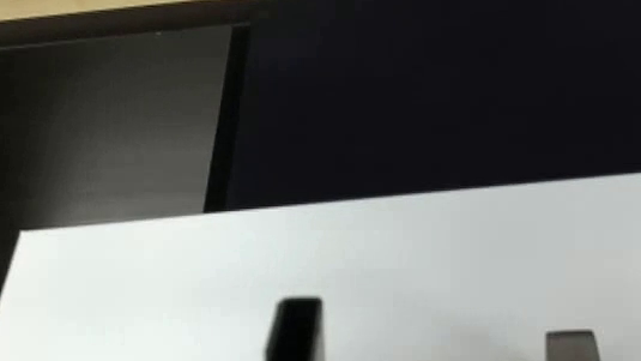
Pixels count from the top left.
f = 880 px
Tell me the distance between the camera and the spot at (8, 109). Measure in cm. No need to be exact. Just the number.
76
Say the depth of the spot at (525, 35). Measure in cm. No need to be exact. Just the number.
60
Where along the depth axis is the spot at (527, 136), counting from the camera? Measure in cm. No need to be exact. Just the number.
53
